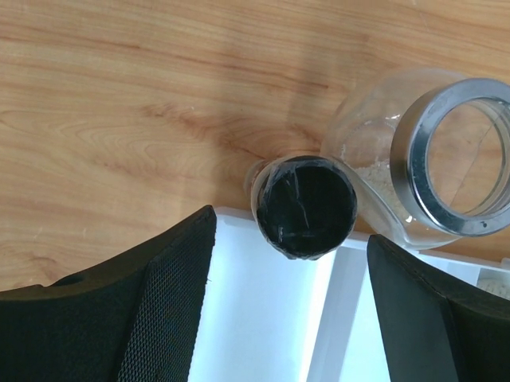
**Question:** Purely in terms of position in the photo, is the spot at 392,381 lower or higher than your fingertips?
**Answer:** lower

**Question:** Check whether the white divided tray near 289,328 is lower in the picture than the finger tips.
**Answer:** yes

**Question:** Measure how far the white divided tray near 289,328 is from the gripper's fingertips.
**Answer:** 12.4 centimeters

